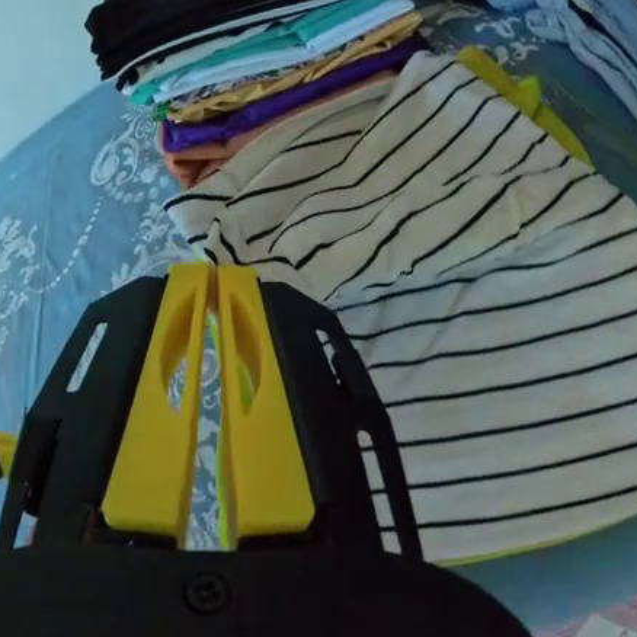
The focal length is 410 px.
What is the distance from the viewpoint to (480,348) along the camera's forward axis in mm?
342

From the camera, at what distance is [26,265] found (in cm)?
73.6

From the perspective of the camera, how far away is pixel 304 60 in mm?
542

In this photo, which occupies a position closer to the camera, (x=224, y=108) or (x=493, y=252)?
(x=493, y=252)

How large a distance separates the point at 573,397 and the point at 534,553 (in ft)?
0.453

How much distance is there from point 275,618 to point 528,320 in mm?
346

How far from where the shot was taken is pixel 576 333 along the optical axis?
0.318 metres

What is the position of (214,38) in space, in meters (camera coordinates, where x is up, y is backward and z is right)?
(0.390, -0.476, -0.126)

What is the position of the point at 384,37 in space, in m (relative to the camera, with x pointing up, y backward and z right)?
(0.407, -0.527, 0.120)

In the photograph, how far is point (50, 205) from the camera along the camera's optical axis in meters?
0.798

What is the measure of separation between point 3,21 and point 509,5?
127.2 cm

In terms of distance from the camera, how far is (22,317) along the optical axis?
667 mm

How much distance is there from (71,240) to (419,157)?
67.0 centimetres

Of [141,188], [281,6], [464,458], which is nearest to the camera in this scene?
[464,458]

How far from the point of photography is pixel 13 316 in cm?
68.1

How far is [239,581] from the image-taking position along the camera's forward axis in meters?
0.050

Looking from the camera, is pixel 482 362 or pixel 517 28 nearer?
pixel 482 362

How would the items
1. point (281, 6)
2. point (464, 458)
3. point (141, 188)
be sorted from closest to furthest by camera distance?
point (464, 458) < point (281, 6) < point (141, 188)

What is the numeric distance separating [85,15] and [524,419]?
132.5 centimetres

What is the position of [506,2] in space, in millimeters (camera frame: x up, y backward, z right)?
(521, -559, 365)

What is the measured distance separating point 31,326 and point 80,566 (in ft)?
2.584

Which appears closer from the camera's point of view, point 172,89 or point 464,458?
point 464,458

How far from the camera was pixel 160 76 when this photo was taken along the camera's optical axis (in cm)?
49.3
